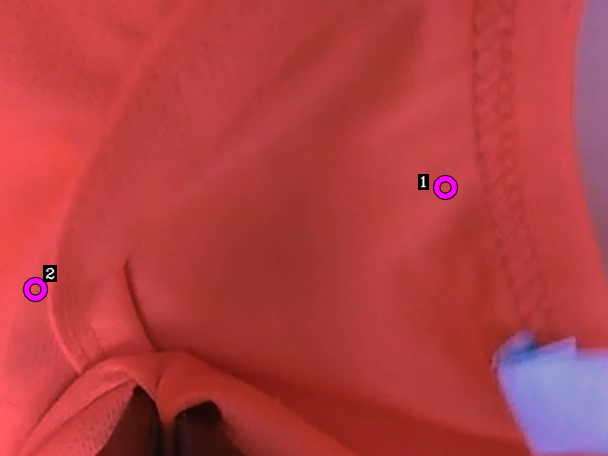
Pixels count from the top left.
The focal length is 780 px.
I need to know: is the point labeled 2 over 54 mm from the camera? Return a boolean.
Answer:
true
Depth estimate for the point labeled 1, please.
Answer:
121 mm
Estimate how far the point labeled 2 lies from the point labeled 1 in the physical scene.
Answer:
67 mm
